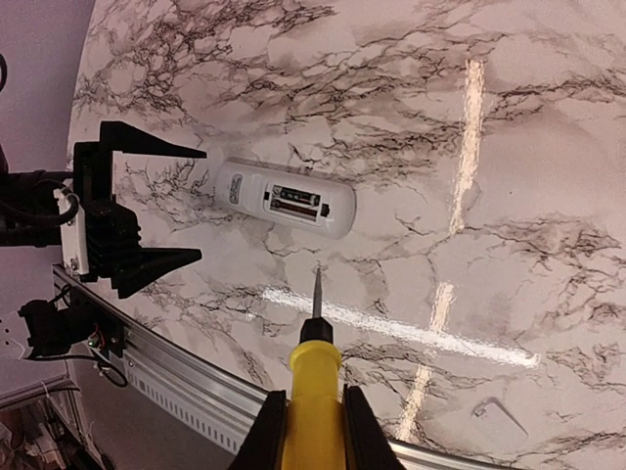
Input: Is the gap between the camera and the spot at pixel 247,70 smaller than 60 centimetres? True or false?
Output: true
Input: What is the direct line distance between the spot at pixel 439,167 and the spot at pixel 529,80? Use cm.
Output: 10.2 centimetres
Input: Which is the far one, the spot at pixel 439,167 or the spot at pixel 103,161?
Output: the spot at pixel 439,167
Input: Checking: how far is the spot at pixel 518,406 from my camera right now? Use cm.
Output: 21.5 centimetres
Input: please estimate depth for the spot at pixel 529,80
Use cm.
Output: 19.6 centimetres
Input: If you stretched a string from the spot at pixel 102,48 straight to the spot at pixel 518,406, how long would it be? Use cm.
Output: 75.1 centimetres
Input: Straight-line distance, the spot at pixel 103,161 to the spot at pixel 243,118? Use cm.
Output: 15.8 centimetres
